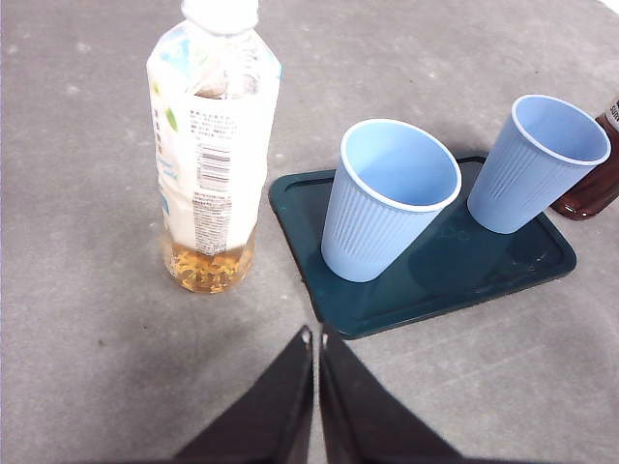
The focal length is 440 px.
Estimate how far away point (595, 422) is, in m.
0.327
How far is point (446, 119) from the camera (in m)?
0.524
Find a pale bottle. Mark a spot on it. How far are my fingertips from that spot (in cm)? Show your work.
Where the fingertips would meet: pixel (320, 338), depth ≈ 12.3 cm
Pale bottle: pixel (215, 144), depth ≈ 19.7 cm
Forward = object depth - fingertip depth = 19.7 - 12.3 = 7.4 cm
Right of the fingertips ≈ -4.7 cm
Down from the fingertips ≈ -6.9 cm
Distance = sqrt(forward^2 + right^2 + down^2) = sqrt(7.4^2 + (-4.7)^2 + (-6.9)^2) = 11.2 cm
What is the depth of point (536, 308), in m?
0.380
